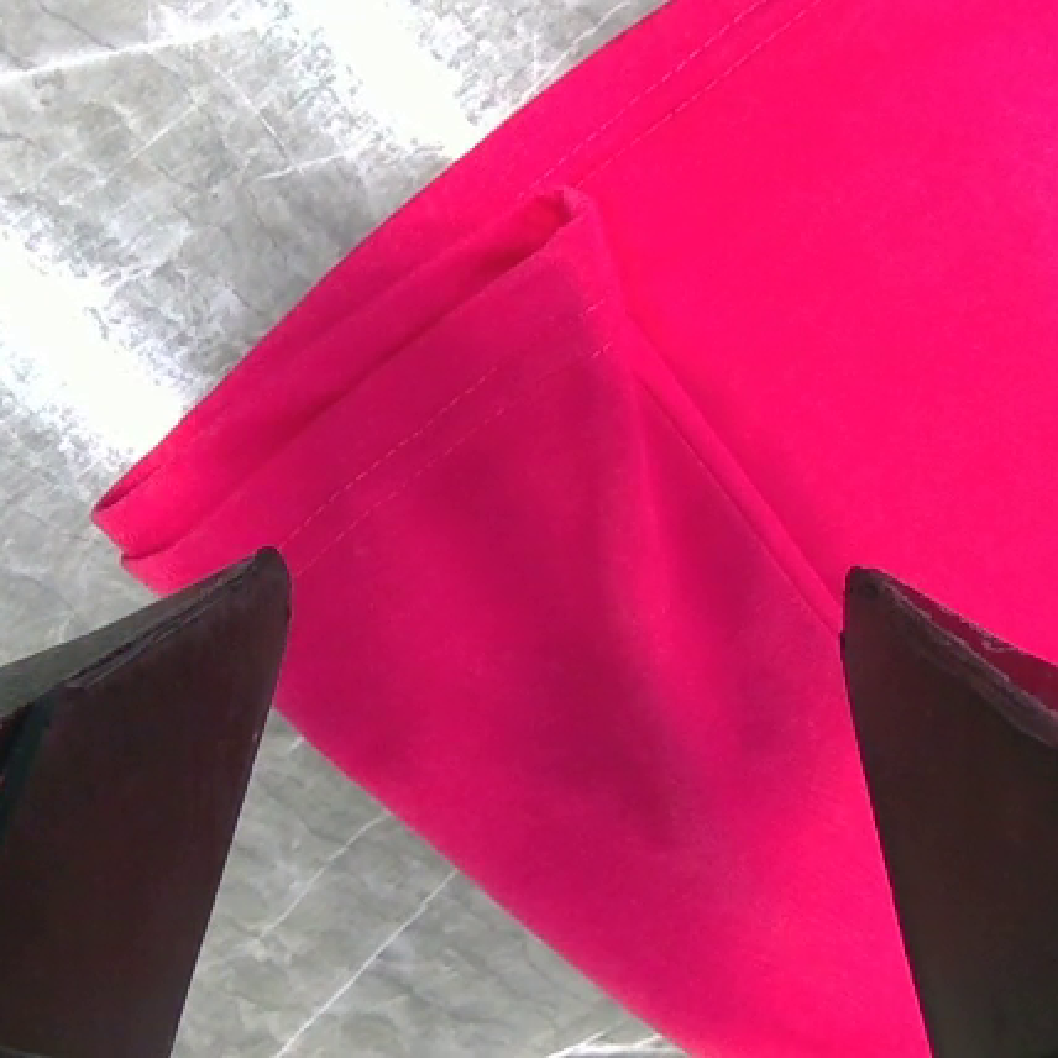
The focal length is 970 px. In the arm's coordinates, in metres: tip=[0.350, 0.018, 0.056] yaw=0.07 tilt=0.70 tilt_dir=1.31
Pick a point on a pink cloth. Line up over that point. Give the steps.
Pink cloth: pixel (945, 255)
Where the gripper would land: (515, 515)
Gap right in the image ≈ 0.088 m
Gap up in the image ≈ 0.049 m
Image right, in the arm's axes = (cos(yaw), sin(yaw)) = (cos(0.07), sin(0.07)) = (0.998, 0.070)
Image up, in the arm's axes = (-sin(yaw), cos(yaw)) = (-0.070, 0.998)
Move = gap right × image right + gap up × image up = 0.088 × (0.998, 0.070) + 0.049 × (-0.070, 0.998) = (0.084, 0.055) m
New position = tip + move = (0.350, 0.018) + (0.084, 0.055) = (0.434, 0.073) m
Length of the move = √(0.084² + 0.055²) = 0.100 m
Already lined up (within 0.02 m)? 0.100 ≥ 0.02, so no
